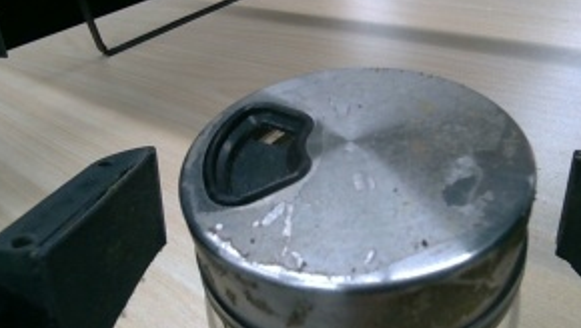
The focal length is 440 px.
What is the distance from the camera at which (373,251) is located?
0.052 metres

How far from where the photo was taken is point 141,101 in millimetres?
335

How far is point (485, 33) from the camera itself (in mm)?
355

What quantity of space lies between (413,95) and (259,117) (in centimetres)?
2.8

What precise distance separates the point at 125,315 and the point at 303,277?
0.153 metres

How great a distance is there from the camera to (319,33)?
0.401 meters

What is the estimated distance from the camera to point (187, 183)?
0.068m

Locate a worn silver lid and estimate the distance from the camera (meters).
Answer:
[359, 167], 0.064 meters

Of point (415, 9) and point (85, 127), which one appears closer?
point (85, 127)

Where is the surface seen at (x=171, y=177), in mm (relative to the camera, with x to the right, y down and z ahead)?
(-67, 7, 253)

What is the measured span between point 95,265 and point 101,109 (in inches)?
11.52

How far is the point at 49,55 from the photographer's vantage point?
1.445ft

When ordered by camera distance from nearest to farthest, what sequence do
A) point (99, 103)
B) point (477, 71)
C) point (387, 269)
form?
point (387, 269) → point (477, 71) → point (99, 103)

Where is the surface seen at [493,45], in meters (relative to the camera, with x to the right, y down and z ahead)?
(0.163, -0.096, 0.334)

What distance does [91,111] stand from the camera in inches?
13.04

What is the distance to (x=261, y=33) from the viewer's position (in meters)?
0.419

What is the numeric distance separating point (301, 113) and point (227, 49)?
0.340 meters

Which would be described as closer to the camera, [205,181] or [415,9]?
[205,181]
